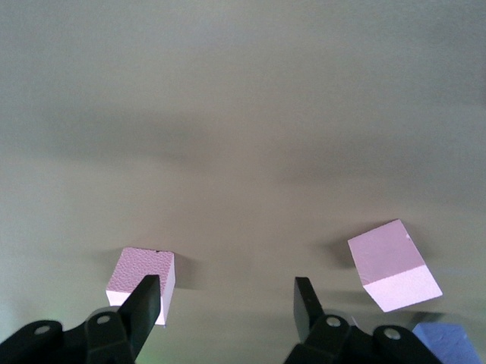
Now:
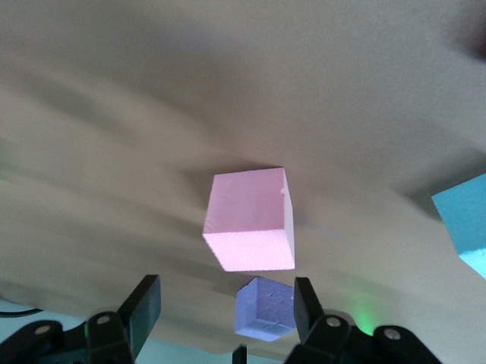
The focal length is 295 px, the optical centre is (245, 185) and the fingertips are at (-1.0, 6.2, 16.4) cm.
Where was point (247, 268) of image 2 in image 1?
[403, 305]
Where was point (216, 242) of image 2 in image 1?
[374, 289]
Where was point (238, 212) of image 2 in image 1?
[381, 262]
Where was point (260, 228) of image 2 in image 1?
[406, 268]
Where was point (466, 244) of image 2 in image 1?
out of view
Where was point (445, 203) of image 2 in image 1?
out of view
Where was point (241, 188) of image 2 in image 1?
[374, 244]
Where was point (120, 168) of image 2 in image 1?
[278, 257]
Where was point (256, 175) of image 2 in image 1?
[380, 231]
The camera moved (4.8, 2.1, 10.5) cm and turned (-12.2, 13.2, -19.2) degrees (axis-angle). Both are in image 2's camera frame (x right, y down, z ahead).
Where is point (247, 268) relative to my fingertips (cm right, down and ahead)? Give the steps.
In image 1: (403, 305)
Lens distortion: small
Without the rotation = (403, 305) rotated by (12.2, -13.2, 19.2) degrees = (287, 259)
Shift in x = 287 - 247 = 40 px
Pixels from centre = 287 - 245 = 42 px
Depth = (focal length × move right - pixels from centre × move ahead) / shift = (295 × 4.8 - 42 × 10.5) / 40 = (1416 - 441) / 40 = 975 / 40 = 24.4 cm
Right of the camera = (x - centre x) × depth / focal length = (247 - 245) × 24.4 / 295 = 0.2 cm
Down from the camera = (y - centre y) × depth / focal length = (268 - 185) × 24.4 / 295 = 6.9 cm
From the fingertips = (right, down, depth) - fingertips = (0.2, 6.9, 24.4) - (-1.0, 6.2, 16.4) = (1.2, 0.7, 8.0) cm
Between the fingers? no
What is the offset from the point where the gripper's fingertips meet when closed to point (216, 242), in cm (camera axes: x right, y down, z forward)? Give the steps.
In image 1: (374, 289)
Lens distortion: small
Without the rotation = (374, 289) rotated by (12.2, -13.2, 19.2) degrees = (269, 241)
Shift in x = 269 - 216 = 53 px
Pixels from centre = 269 - 245 = 24 px
Depth = (focal length × move right - pixels from centre × move ahead) / shift = (295 × 4.8 - 24 × 10.5) / 53 = (1416 - 252) / 53 = 1164 / 53 = 22.0 cm
Right of the camera = (x - centre x) × depth / focal length = (216 - 245) × 22.0 / 295 = -2.2 cm
Down from the camera = (y - centre y) × depth / focal length = (242 - 185) × 22.0 / 295 = 4.3 cm
From the fingertips = (right, down, depth) - fingertips = (-2.2, 4.3, 22.0) - (-1.0, 6.2, 16.4) = (-1.2, -1.9, 5.6) cm
Between the fingers? no
